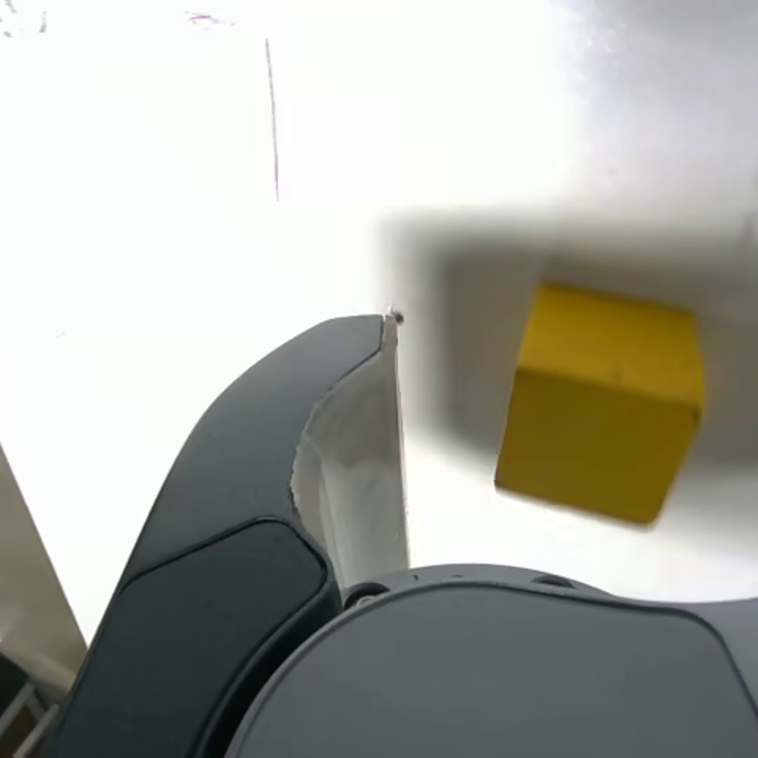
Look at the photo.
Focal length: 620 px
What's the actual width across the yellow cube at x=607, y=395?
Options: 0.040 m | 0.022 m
0.040 m
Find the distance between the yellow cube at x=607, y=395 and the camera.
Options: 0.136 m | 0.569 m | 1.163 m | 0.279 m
0.136 m
